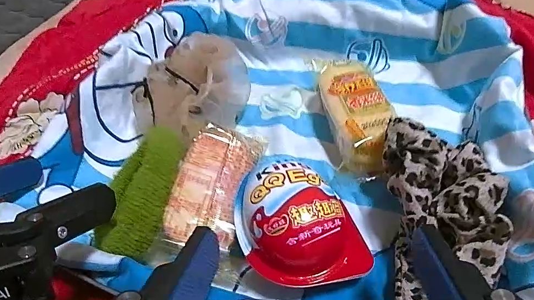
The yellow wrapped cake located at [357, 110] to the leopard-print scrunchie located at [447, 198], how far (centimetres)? 8
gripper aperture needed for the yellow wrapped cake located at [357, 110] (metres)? 0.04
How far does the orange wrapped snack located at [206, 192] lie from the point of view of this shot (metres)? 0.16
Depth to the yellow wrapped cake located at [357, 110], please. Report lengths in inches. 8
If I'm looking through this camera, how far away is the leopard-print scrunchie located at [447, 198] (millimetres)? 142
